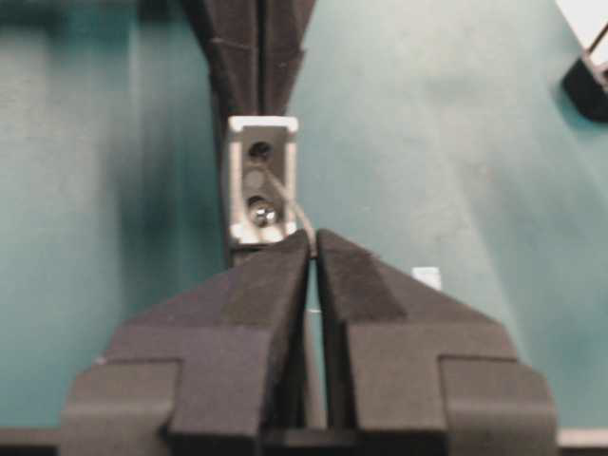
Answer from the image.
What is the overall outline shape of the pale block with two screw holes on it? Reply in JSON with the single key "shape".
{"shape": "rectangle"}
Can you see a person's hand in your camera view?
No, there isn't one.
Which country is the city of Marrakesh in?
Marrakesh is in Morocco.
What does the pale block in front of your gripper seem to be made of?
Metal, by the look of it.
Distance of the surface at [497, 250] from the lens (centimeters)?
~24.2 cm
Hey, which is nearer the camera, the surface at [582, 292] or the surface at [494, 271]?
The surface at [494, 271]
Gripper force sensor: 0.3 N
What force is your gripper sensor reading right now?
My gripper force sensor is reading 0.3 N.
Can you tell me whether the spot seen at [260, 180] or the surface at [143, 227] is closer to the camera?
The spot seen at [260, 180]
